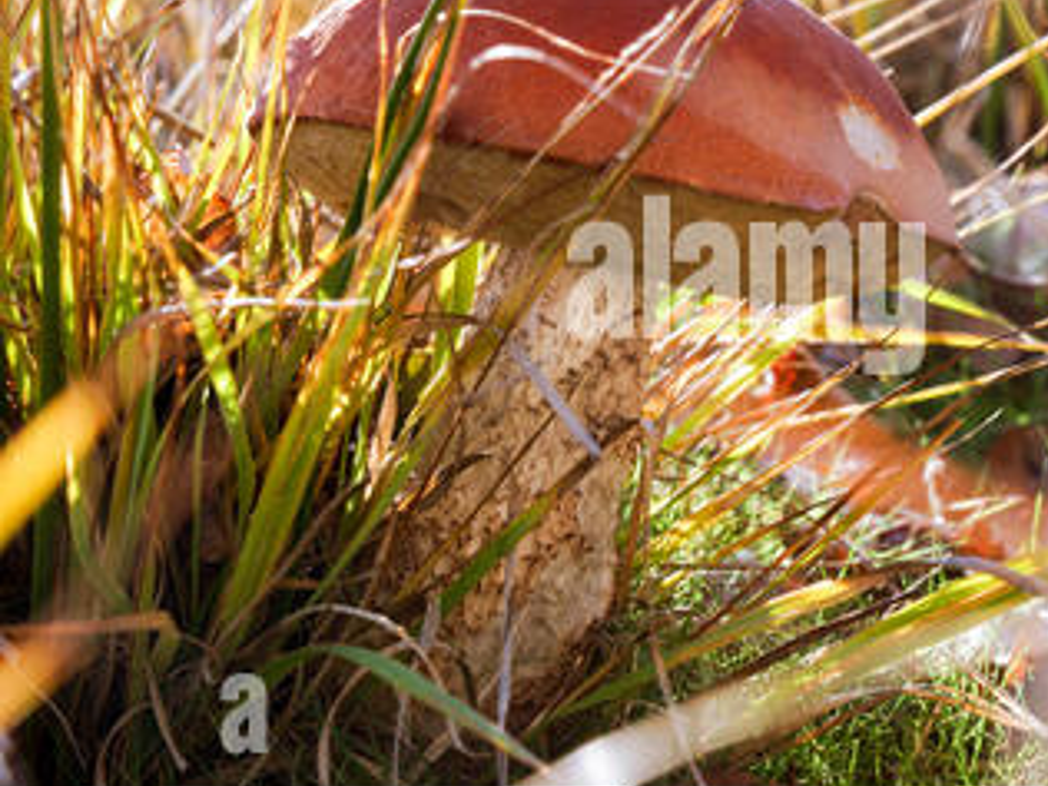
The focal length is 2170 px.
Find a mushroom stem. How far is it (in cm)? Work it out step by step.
Location: (519, 472)
Edge pixels: (489, 701), (572, 266)
Span in the image = √((572 − 489)² + (701 − 266)²) = 443 px
Real span ≈ 7.8 cm
Depth = focal length × real span / span in the image = 2170 × 7.8 / 443 = 38.2 cm
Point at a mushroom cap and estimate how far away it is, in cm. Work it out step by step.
Location: (568, 44)
Edge pixels: (296, 38), (920, 137)
Span in the image = √((920 − 296)² + (137 − 38)²) = 632 px
Real span ≈ 10.1 cm
Depth = focal length × real span / span in the image = 2170 × 10.1 / 632 = 34.7 cm
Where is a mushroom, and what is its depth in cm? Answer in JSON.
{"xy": [545, 164], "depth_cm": 33.4}
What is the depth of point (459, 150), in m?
0.337
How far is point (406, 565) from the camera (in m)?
0.385
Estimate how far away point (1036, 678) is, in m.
0.447
